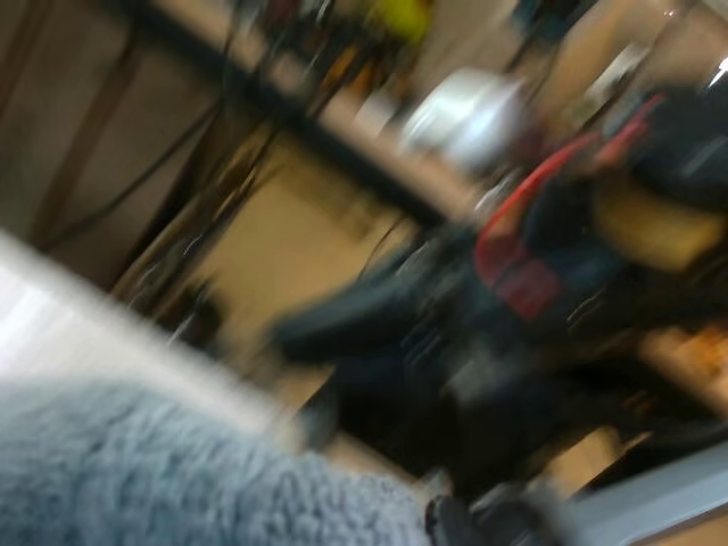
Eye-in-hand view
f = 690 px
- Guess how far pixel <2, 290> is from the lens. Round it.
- around 48 centimeters
